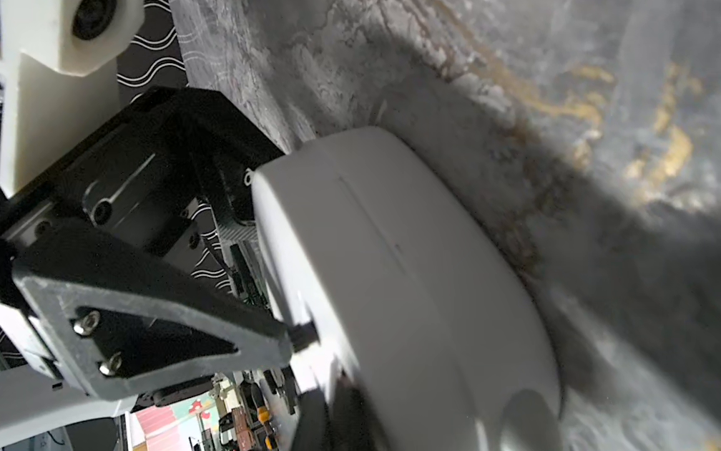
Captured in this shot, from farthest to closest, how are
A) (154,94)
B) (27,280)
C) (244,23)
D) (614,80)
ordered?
(244,23), (154,94), (27,280), (614,80)

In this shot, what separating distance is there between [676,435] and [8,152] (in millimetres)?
178

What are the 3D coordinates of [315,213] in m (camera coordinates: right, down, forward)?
(-0.010, -0.003, 0.107)

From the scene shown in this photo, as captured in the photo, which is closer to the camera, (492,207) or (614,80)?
(614,80)

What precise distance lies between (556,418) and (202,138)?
0.15 meters

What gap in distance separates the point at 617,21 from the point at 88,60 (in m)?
0.13

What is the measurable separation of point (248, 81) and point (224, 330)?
160 mm

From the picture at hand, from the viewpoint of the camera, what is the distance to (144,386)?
0.17 meters

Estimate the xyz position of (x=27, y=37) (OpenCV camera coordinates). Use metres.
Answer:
(-0.093, -0.049, 0.123)

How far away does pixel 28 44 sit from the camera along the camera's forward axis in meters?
0.12

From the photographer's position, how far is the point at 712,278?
0.07 meters

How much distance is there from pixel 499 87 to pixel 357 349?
0.168 feet

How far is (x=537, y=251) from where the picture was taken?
94 millimetres

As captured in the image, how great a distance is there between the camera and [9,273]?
154 millimetres

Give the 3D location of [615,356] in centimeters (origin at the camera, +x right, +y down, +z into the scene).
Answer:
(4.2, 1.9, 8.6)

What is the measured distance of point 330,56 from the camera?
14.8 cm

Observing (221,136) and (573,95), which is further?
(221,136)

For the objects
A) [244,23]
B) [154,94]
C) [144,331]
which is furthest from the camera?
[244,23]

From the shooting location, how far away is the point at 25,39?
4.86 inches

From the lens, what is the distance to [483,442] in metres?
0.09

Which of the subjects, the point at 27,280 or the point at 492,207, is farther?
the point at 27,280

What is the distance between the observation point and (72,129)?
16.3 centimetres
